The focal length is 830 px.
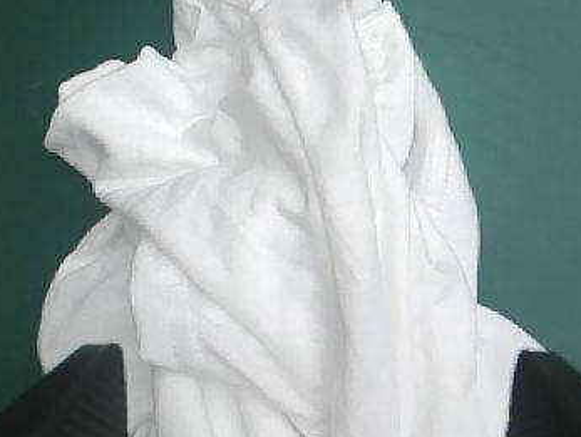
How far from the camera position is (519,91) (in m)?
0.309

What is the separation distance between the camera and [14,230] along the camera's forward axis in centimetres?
32.9

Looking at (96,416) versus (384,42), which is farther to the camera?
(384,42)

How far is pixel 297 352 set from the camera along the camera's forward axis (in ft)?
0.723

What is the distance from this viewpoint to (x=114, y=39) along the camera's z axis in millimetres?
329

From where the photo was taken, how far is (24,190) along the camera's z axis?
330 millimetres

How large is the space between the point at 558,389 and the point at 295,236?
12.9 cm

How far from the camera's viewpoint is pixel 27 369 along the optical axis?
0.326m

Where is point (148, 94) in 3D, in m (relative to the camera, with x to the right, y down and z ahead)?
(-0.042, -0.036, 0.243)

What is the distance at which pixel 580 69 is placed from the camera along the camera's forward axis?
0.307 meters

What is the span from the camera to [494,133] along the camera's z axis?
310 millimetres

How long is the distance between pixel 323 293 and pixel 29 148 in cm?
16.2

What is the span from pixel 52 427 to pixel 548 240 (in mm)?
244

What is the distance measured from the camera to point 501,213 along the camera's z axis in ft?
1.010

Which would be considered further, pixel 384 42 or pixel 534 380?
pixel 384 42

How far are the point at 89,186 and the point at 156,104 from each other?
3.71 inches

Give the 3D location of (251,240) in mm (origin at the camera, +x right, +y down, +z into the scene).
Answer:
(-10, 6, 225)

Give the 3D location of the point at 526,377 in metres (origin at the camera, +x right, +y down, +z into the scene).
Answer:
(0.032, 0.021, 0.112)

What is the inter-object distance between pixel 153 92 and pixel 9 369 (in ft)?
0.471

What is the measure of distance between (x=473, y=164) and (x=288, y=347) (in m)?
0.126
